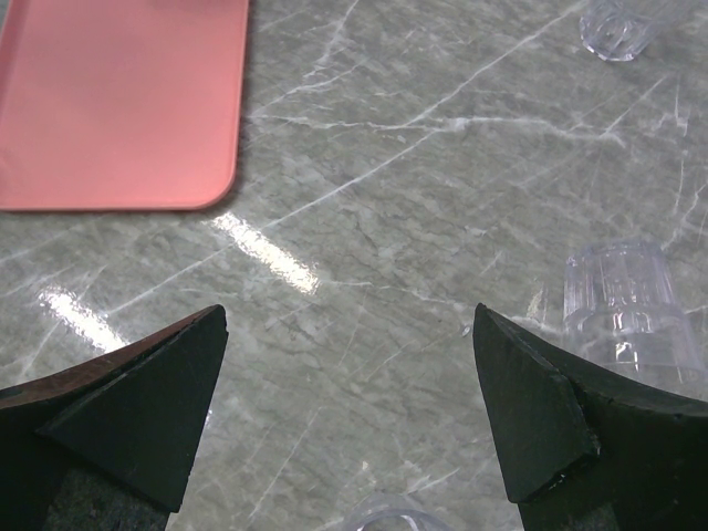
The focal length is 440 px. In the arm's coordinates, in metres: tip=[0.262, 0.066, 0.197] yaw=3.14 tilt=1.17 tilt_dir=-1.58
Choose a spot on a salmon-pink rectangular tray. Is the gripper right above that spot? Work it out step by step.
Salmon-pink rectangular tray: at (122, 89)
Spot straight below the gripper: (353, 360)
Gap right in the picture ≈ -0.211 m
Gap up in the picture ≈ 0.240 m
Picture right, in the arm's axes = (cos(yaw), sin(yaw)) = (cos(3.14), sin(3.14)) = (-1.000, 0.002)
Picture up, in the arm's axes = (-sin(yaw), cos(yaw)) = (-0.002, -1.000)
Move = gap right * picture right + gap up * picture up = -0.211 * (-1.000, 0.002) + 0.240 * (-0.002, -1.000) = (0.211, -0.240) m
Target = tip + move = (0.262, 0.066) + (0.211, -0.240) = (0.473, -0.174) m
Distance to move = sqrt(0.211^2 + (-0.240)^2) = 0.320 m
Lined up (within 0.02 m)? 0.320 >= 0.02, so no
